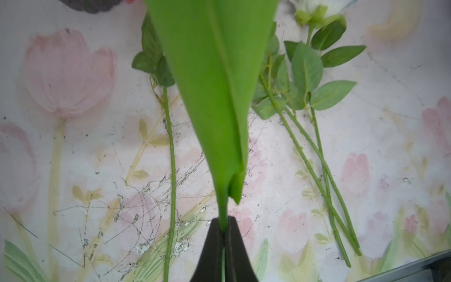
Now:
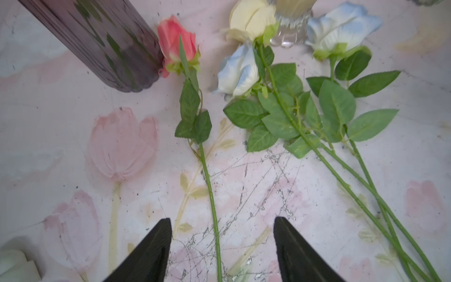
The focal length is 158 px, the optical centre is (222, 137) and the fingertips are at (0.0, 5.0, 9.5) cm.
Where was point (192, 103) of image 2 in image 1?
[158, 38]
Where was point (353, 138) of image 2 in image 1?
[314, 106]
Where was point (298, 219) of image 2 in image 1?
[254, 176]
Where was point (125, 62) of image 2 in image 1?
out of view
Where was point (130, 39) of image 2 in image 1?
out of view
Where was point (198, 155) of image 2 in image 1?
[162, 102]
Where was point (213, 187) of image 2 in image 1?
[175, 138]
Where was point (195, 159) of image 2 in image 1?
[158, 106]
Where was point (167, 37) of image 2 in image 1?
out of view
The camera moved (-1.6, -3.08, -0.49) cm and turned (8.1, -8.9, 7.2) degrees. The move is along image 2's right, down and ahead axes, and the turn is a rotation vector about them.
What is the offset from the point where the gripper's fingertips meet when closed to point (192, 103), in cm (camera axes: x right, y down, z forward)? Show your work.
Same point in image 1: (158, 38)
Lens distortion: small, but non-square pixels can throw off triangulation
Estimated depth ≈ 21.6 cm
Right of the camera ≈ -4.0 cm
Down from the camera ≈ -4.4 cm
Offset = (right, down, depth) - fingertips = (-4.0, -4.4, 21.6) - (0.0, 5.0, 9.5) = (-4.0, -9.4, 12.1) cm
Between the fingers? no
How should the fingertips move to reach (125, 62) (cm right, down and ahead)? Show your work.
Same point in image 1: out of view, so can't triangulate
Estimated depth ≈ 20.1 cm
Right of the camera ≈ -12.3 cm
Down from the camera ≈ -8.9 cm
Offset = (right, down, depth) - fingertips = (-12.3, -8.9, 20.1) - (0.0, 5.0, 9.5) = (-12.3, -13.9, 10.6) cm
Between the fingers? no
